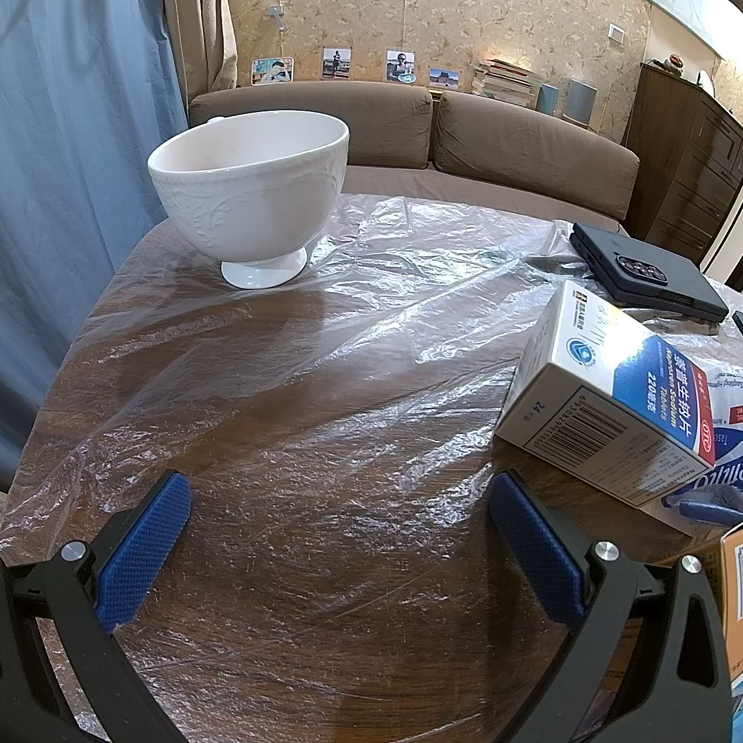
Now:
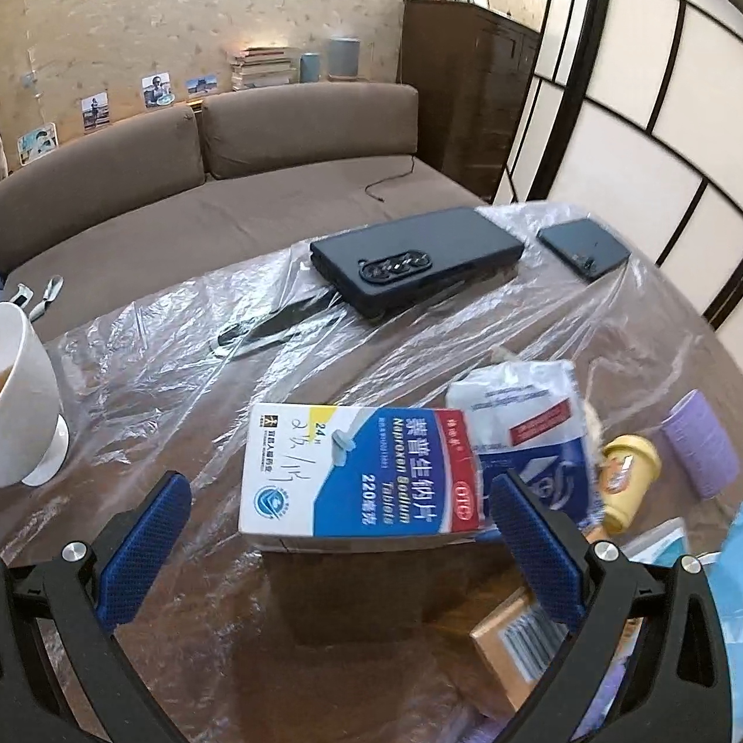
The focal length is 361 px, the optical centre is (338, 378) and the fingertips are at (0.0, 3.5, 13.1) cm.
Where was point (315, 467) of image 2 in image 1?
[614, 346]
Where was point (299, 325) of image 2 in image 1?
[560, 276]
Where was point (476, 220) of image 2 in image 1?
[697, 274]
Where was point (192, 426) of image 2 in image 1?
[453, 302]
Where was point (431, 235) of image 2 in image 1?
[667, 265]
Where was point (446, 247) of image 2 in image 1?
[677, 279]
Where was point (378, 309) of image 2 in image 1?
[623, 296]
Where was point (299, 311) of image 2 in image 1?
[561, 266]
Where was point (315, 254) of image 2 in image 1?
[577, 233]
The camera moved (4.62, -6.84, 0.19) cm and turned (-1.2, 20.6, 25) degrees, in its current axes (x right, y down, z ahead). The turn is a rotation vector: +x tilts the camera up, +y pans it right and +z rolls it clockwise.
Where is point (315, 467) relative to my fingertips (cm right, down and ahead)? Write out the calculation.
Match in image 1: (614, 346)
Lens distortion: too large to triangulate
Depth by eye ≈ 11.0 cm
Right of the camera = (x − centre x) × depth ÷ focal length = (315 − 338) × 11.0 ÷ 361 = -0.7 cm
Down from the camera = (y − centre y) × depth ÷ focal length = (467 − 378) × 11.0 ÷ 361 = 2.7 cm
From the fingertips = (right, down, depth) − fingertips = (-0.7, 2.7, 11.0) − (0.0, 3.5, 13.1) = (-0.7, -0.8, -2.1) cm
Between the fingers? maybe
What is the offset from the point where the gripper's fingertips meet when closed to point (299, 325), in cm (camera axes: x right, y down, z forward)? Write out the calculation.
Match in image 1: (560, 276)
Lens distortion: too large to triangulate
Depth by eye ≈ 20.1 cm
Right of the camera = (x − centre x) × depth ÷ focal length = (299 − 338) × 20.1 ÷ 361 = -2.2 cm
Down from the camera = (y − centre y) × depth ÷ focal length = (325 − 378) × 20.1 ÷ 361 = -3.0 cm
From the fingertips = (right, down, depth) − fingertips = (-2.2, -3.0, 20.1) − (0.0, 3.5, 13.1) = (-2.2, -6.5, 7.0) cm
Between the fingers? no
